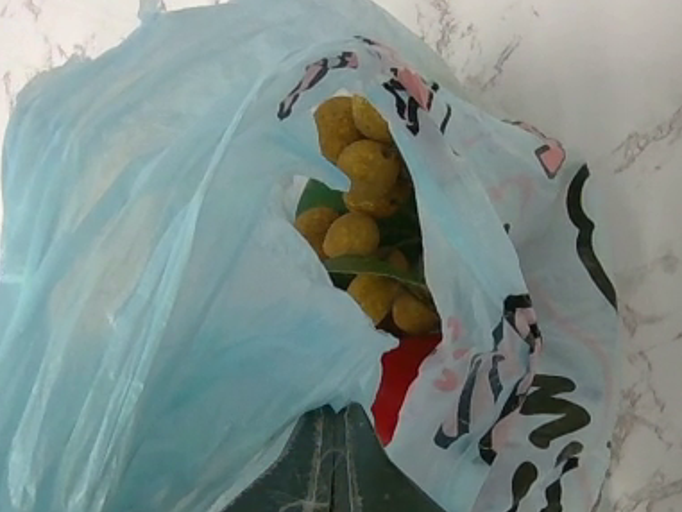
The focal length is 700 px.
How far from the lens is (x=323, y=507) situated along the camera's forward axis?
0.087 m

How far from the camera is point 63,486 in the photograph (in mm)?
118

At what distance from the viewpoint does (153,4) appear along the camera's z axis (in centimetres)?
55.2

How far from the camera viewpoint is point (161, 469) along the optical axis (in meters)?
0.124

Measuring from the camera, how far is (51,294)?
0.133m

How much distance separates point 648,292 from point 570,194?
5.4 centimetres

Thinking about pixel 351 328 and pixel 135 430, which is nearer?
pixel 135 430

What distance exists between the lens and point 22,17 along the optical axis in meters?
0.696

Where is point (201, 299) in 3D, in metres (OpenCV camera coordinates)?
(-0.027, 0.008, 0.133)

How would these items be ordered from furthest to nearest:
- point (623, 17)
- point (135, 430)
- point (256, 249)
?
point (623, 17)
point (256, 249)
point (135, 430)

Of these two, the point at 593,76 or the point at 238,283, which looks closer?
the point at 238,283

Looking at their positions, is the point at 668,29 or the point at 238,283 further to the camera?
the point at 668,29

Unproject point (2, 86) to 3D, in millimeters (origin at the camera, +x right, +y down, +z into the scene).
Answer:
(-333, -165, 704)

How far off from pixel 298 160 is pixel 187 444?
0.065 meters

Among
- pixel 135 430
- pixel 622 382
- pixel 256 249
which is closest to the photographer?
pixel 135 430

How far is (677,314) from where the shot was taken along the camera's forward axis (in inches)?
11.34

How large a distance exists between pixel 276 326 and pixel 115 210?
0.040 metres

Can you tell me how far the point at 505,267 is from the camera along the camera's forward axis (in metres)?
0.173

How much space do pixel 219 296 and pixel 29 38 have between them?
0.644m

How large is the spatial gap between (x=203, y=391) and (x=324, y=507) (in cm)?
5.0

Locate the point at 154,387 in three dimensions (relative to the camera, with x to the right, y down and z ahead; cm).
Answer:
(-3.3, 2.4, 12.4)

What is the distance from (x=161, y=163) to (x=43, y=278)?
3.3cm

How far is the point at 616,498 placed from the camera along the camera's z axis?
0.955ft
